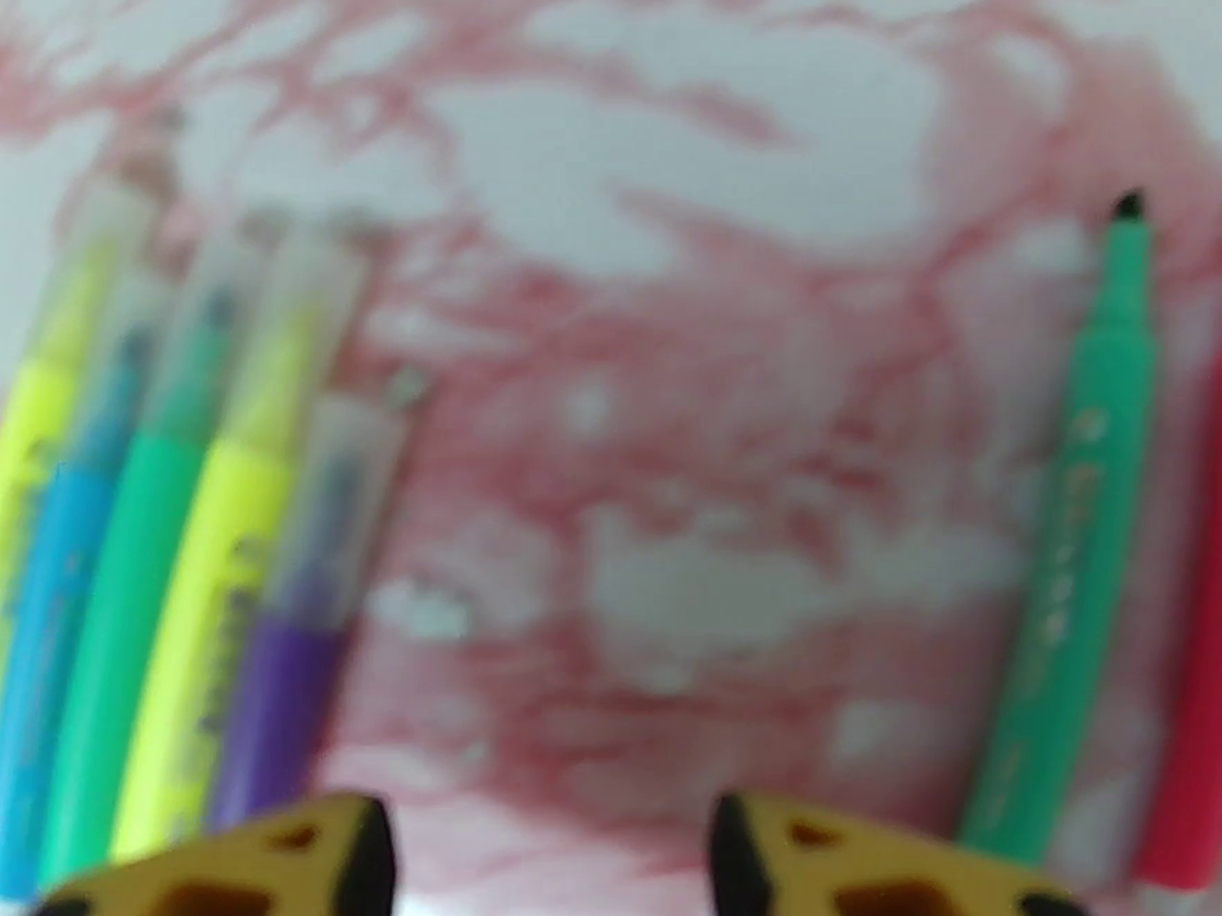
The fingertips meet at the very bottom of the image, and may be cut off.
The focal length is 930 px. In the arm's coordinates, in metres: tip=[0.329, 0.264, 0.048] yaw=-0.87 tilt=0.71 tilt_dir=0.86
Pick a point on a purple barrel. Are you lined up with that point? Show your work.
Purple barrel: at (273, 717)
Going straight down, the gripper lands at: (609, 768)
Error right in the image ≈ -0.050 m
Error up in the image ≈ 0.008 m
Image right, in the arm's axes = (cos(yaw), sin(yaw)) = (cos(-0.87), sin(-0.87)) = (0.645, -0.764)
Image up, in the arm's axes = (-sin(yaw), cos(yaw)) = (0.764, 0.645)
Move = error right × image right + error up × image up = -0.050 × (0.645, -0.764) + 0.008 × (0.764, 0.645) = (-0.026, 0.043) m
New position = tip + move = (0.329, 0.264) + (-0.026, 0.043) = (0.303, 0.307) m
Length of the move = √((-0.026)² + 0.043²) = 0.050 m
Lined up (within 0.02 m)? 0.050 ≥ 0.02, so no
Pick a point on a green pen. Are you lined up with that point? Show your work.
Green pen: at (1086, 528)
Going straight down, the gripper lands at: (609, 768)
Error right in the image ≈ 0.074 m
Error up in the image ≈ 0.033 m
Image right, in the arm's axes = (cos(yaw), sin(yaw)) = (cos(-0.87), sin(-0.87)) = (0.645, -0.764)
Image up, in the arm's axes = (-sin(yaw), cos(yaw)) = (0.764, 0.645)
Move = error right × image right + error up × image up = 0.074 × (0.645, -0.764) + 0.033 × (0.764, 0.645) = (0.073, -0.035) m
New position = tip + move = (0.329, 0.264) + (0.073, -0.035) = (0.402, 0.229) m
Length of the move = √(0.073² + (-0.035)²) = 0.081 m
Lined up (within 0.02 m)? 0.081 ≥ 0.02, so no
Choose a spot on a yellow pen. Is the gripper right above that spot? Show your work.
Yellow pen: at (311, 293)
Going straight down, the gripper lands at: (609, 768)
Error right in the image ≈ -0.046 m
Error up in the image ≈ 0.076 m
Image right, in the arm's axes = (cos(yaw), sin(yaw)) = (cos(-0.87), sin(-0.87)) = (0.645, -0.764)
Image up, in the arm's axes = (-sin(yaw), cos(yaw)) = (0.764, 0.645)
Move = error right × image right + error up × image up = -0.046 × (0.645, -0.764) + 0.076 × (0.764, 0.645) = (0.028, 0.084) m
New position = tip + move = (0.329, 0.264) + (0.028, 0.084) = (0.357, 0.348) m
Length of the move = √(0.028² + 0.084²) = 0.089 m
Lined up (within 0.02 m)? 0.089 ≥ 0.02, so no
